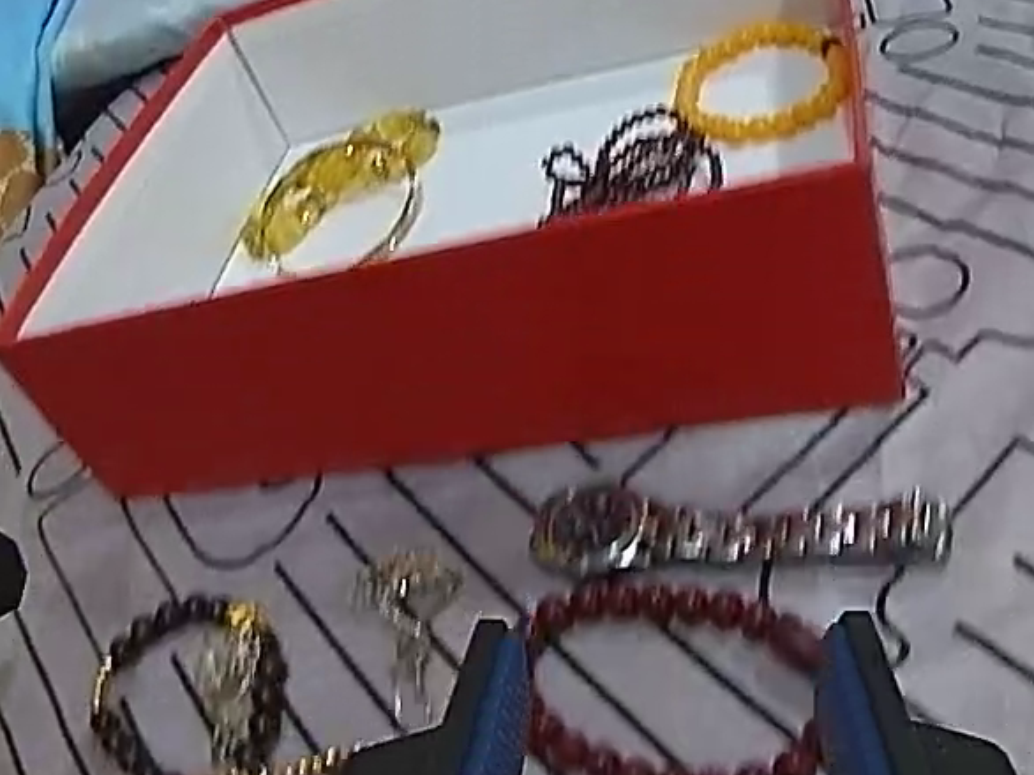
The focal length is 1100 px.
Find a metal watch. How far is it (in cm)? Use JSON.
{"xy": [590, 534], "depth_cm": 23.8}
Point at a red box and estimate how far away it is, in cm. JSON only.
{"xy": [187, 366], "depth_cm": 24.7}
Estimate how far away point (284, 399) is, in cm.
25.3
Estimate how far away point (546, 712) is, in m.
0.21
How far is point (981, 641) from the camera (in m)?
0.20
